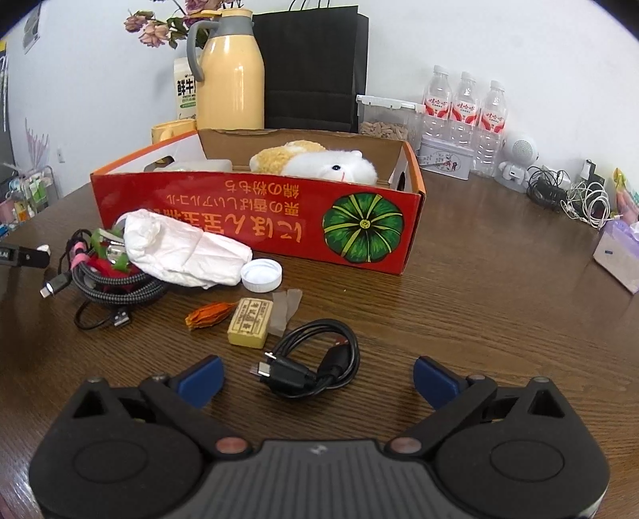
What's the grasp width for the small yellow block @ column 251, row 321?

0.9 in

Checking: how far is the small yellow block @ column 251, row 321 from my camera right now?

6.7 in

